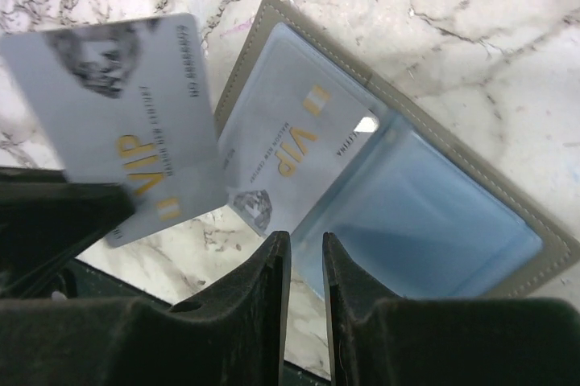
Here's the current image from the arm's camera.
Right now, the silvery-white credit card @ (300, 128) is 5.0 cm from the gripper tips.
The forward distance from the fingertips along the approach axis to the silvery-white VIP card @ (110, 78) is 1.7 cm.
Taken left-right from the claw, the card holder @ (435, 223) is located 5.3 cm right.
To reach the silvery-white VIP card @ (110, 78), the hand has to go left.
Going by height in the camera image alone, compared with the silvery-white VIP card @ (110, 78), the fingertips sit lower.
